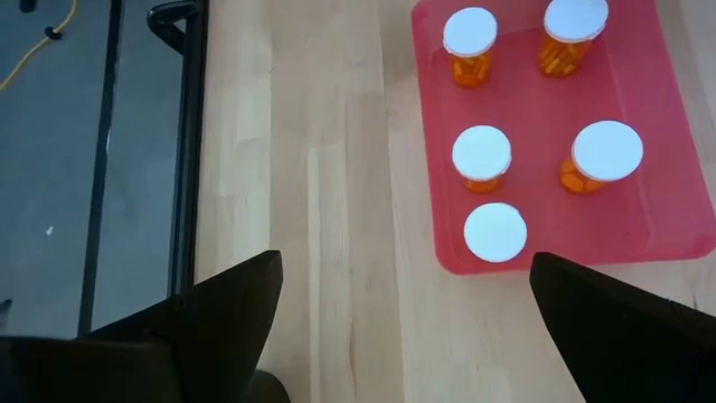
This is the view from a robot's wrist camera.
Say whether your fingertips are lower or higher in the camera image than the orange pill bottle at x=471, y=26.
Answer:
lower
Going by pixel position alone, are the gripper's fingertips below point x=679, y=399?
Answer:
no
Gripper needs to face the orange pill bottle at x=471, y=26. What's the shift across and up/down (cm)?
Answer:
8.6 right, 9.6 up
